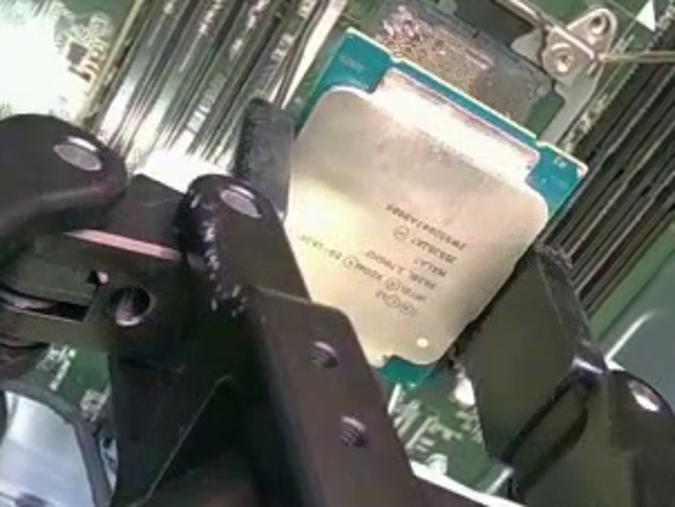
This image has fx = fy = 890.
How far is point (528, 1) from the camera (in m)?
0.235
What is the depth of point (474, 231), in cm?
14.3
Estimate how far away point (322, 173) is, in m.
0.138
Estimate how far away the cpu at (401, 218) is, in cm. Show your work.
Physical size: about 4.1 cm
Edge pixels: (293, 153), (503, 280)
Size in pixels = sqrt((503 - 293)^2 + (280 - 153)^2) = 245 px
Distance from the camera = focal length * physical size / size in pixels = 890 * 4.1 / 245 = 14.9 cm
